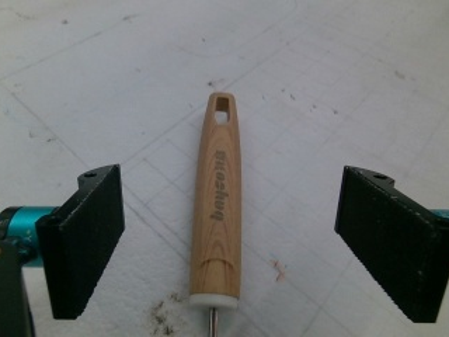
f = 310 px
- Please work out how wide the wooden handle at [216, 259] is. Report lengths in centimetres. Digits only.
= 2.2
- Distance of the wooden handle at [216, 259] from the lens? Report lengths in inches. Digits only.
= 5.1
